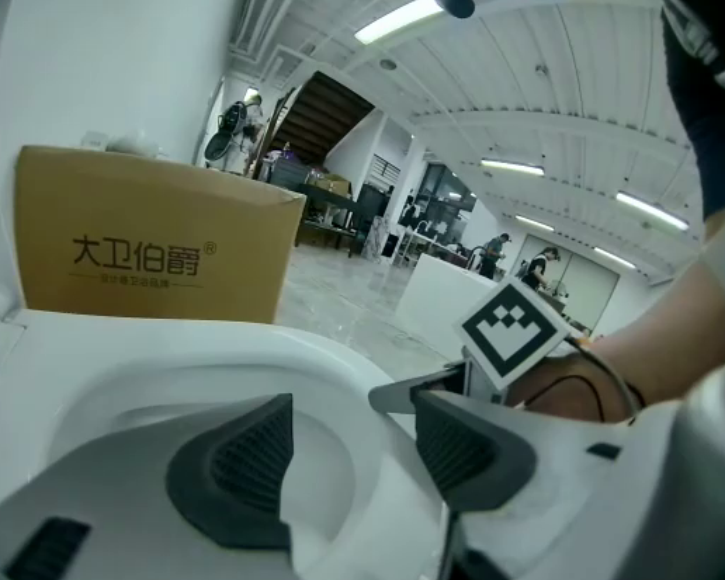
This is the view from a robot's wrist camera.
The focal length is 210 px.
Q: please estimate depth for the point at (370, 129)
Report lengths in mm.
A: 3391 millimetres.
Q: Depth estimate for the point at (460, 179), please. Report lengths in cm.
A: 463.6 centimetres.
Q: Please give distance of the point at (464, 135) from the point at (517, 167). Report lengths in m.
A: 1.113 metres.
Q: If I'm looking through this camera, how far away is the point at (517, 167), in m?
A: 2.979 metres.
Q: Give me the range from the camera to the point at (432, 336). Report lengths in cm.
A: 156.9 centimetres.
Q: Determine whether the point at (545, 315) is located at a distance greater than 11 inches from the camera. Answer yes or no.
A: No.
